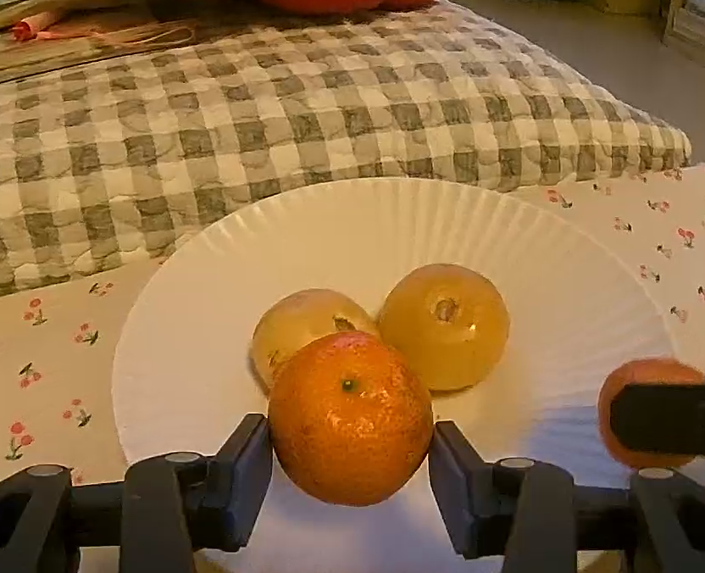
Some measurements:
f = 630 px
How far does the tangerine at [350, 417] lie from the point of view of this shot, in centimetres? 13.6 centimetres
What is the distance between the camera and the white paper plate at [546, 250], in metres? 0.275 metres
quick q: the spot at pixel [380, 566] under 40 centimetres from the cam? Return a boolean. True
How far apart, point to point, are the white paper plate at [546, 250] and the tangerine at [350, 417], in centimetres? 17.0 centimetres
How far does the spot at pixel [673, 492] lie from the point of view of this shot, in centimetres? 8.5 centimetres
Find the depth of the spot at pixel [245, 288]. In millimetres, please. 265 millimetres
